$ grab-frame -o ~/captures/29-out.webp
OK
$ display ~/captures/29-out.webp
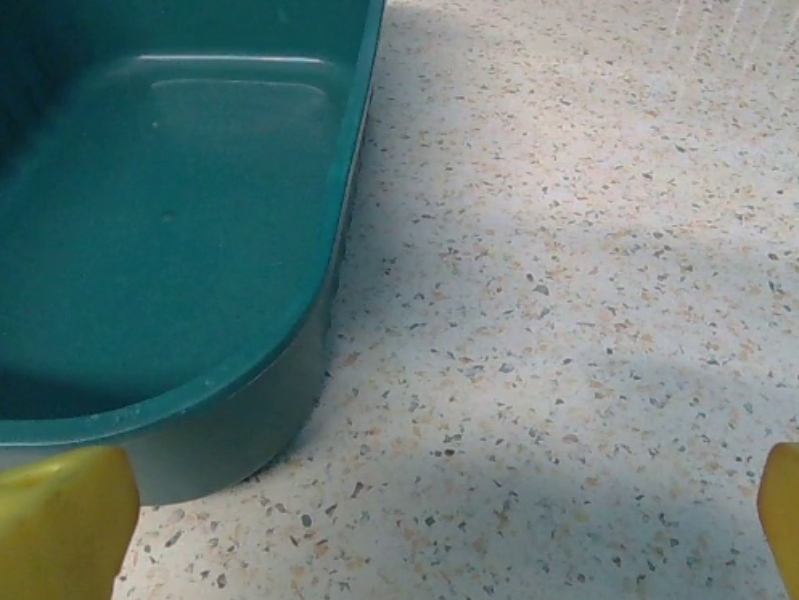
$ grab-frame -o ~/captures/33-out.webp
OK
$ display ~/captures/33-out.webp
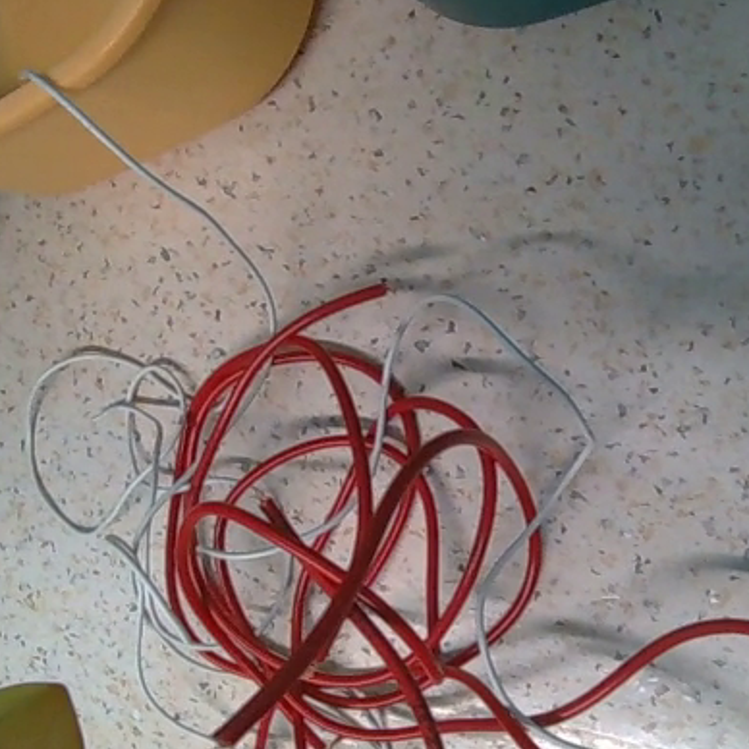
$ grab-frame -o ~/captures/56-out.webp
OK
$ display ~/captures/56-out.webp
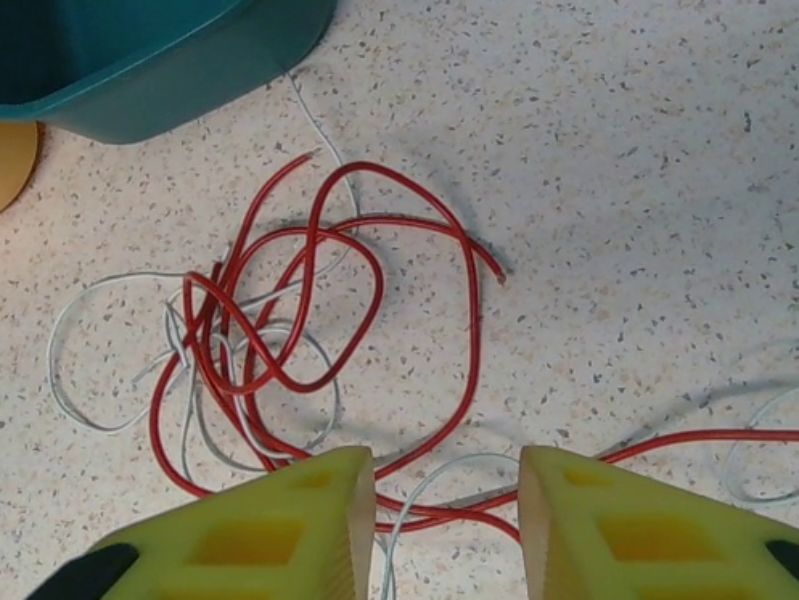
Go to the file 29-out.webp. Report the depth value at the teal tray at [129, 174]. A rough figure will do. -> About 10 inches.
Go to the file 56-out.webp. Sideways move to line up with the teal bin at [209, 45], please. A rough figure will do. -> Roughly 3 inches left.
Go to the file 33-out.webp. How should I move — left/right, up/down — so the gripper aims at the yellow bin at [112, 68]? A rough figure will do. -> Roughly 3 inches left and 3 inches up.
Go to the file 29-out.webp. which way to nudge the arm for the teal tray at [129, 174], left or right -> Going by the photo, left.
